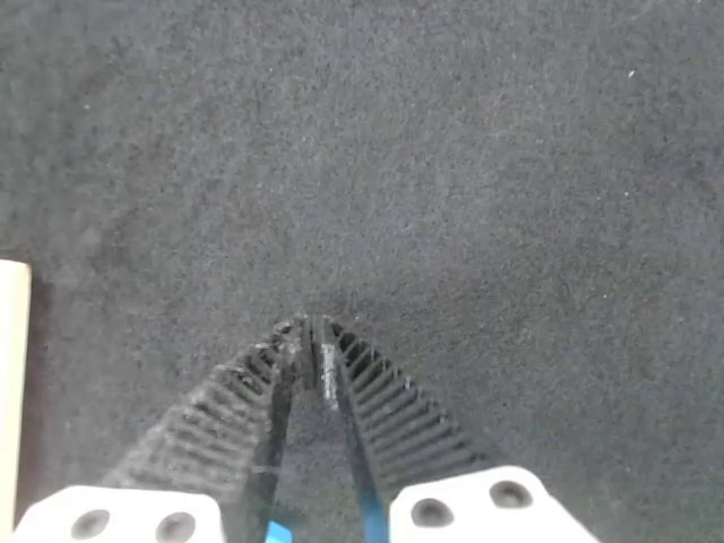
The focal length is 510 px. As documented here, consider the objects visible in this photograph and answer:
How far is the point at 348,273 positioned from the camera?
13.0cm

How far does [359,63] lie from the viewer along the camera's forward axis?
126 mm

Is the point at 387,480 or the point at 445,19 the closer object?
the point at 387,480

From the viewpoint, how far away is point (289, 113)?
0.13 meters

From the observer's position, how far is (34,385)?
0.12 meters

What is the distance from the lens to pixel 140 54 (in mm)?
121

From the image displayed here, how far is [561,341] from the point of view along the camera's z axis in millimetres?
138

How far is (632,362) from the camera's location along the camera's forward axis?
14.1cm

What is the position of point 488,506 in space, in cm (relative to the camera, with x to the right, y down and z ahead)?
(1.9, 3.4, 7.3)

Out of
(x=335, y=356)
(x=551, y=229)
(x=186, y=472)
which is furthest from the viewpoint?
(x=551, y=229)

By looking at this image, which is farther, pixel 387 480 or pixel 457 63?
pixel 457 63

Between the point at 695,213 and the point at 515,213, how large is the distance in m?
0.05

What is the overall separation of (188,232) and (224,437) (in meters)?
0.06

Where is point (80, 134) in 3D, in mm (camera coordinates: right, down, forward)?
(-64, -30, 121)

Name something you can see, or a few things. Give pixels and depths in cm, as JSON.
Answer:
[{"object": "black cloth", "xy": [453, 170], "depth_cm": 13.1}]

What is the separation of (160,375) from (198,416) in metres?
0.04

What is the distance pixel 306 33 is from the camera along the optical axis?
0.408ft

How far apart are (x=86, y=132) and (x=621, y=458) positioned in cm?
16.2
